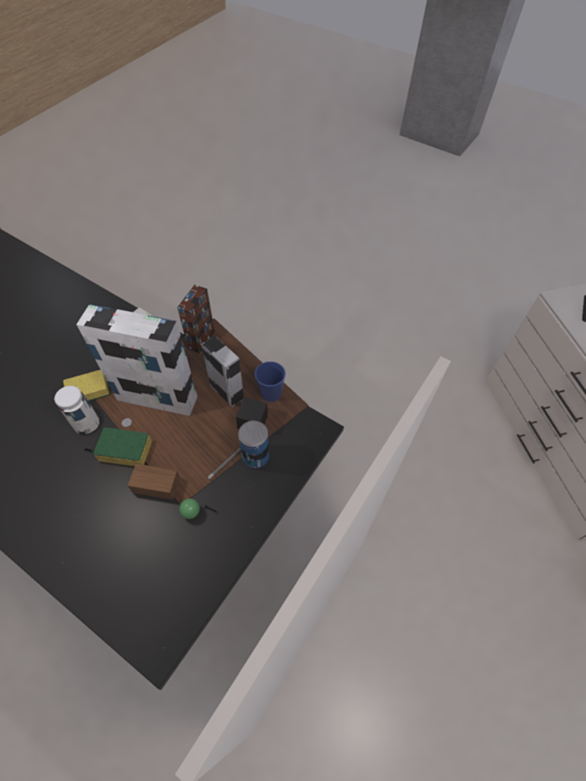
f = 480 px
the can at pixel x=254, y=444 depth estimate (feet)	3.5
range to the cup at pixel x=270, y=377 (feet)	4.1
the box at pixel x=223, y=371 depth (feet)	3.7
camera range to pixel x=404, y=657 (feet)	5.7
